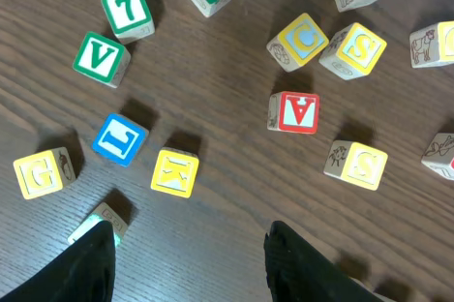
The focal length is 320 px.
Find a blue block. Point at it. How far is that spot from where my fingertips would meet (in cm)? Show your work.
Where the fingertips would meet: at (185, 239), depth ~ 9.5 cm
Blue block: at (122, 135), depth ~ 22.9 cm
Forward = object depth - fingertip depth = 22.9 - 9.5 = 13.4 cm
Right of the fingertips ~ -4.7 cm
Down from the fingertips ~ -2.8 cm
Total distance = sqrt(forward**2 + right**2 + down**2) = sqrt(13.4**2 + (-4.7)**2 + (-2.8)**2) = 14.5 cm
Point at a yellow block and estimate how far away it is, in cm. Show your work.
Location: (176, 163)
Edge pixels: (169, 193), (180, 151)
Size in pixels = sqrt((180 - 169)**2 + (193 - 151)**2) = 43 px
True size ~ 3.1 cm
Depth = focal length * true size / size in pixels = 320 * 3.1 / 43 = 23.1 cm
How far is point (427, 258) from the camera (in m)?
0.268
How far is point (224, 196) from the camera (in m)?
0.262
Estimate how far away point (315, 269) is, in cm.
6.5
